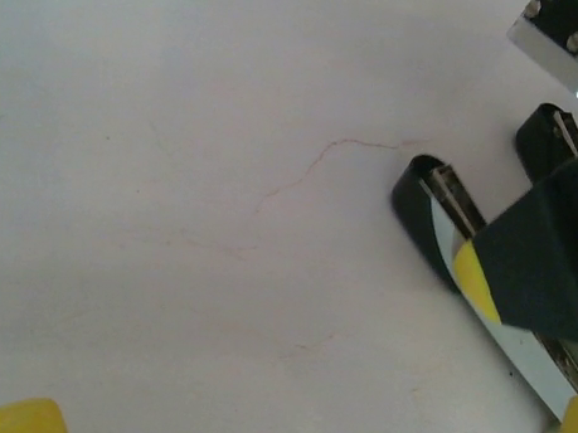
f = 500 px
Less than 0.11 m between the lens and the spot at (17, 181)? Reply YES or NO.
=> NO.
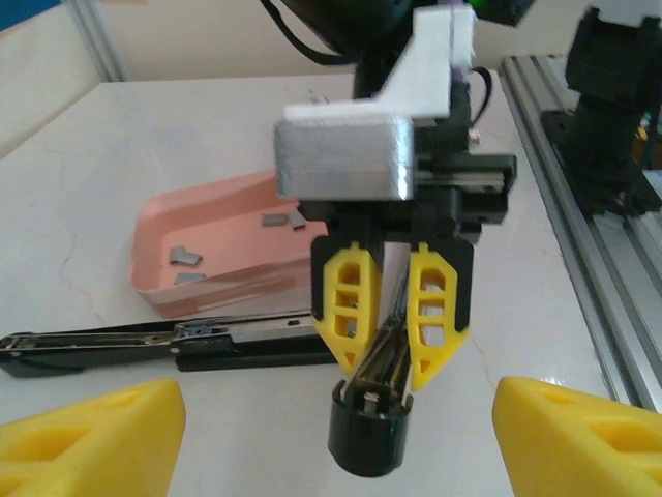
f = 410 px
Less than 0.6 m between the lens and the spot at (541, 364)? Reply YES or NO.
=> YES.
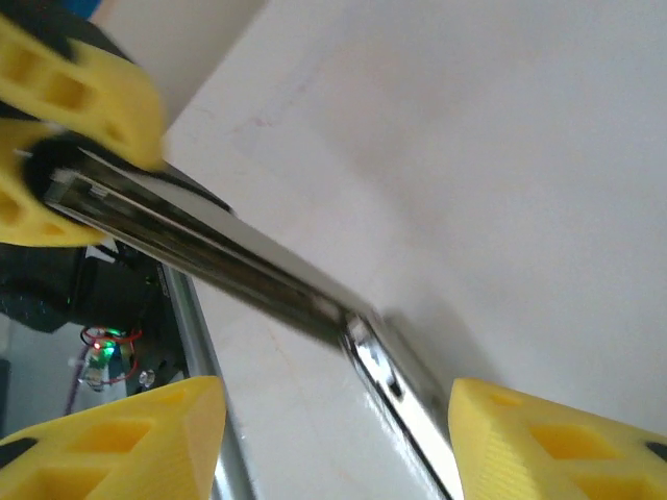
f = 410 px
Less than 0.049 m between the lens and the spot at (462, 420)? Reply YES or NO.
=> NO.
